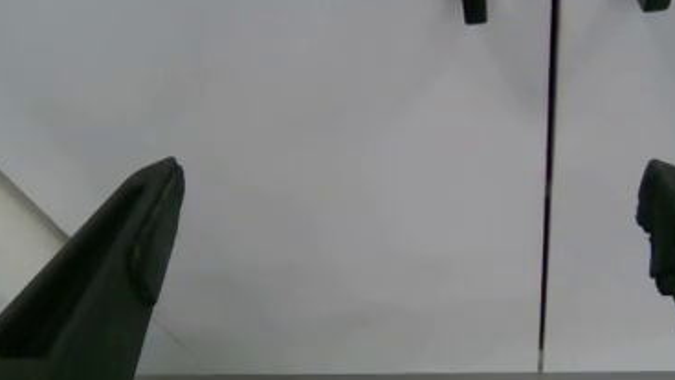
1. Identify the one closer to the camera: the surface at (81, 368) or the surface at (90, 140).
The surface at (81, 368)
2. Is the surface at (259, 37) or the surface at (415, 368) the nearer one?
The surface at (259, 37)
3. Could you estimate how far the surface at (334, 37) is from the camera in inches?
Roughly 12.7 inches
4. How far from the camera would you say the surface at (188, 19) is in inches?
Roughly 12.7 inches
5. how about the surface at (26, 312), is it farther than 2 inches from the camera
True or false?
True
6. what's the real distance the surface at (81, 368) to the surface at (334, 37)
(Unit: inches)
Roughly 10.4 inches
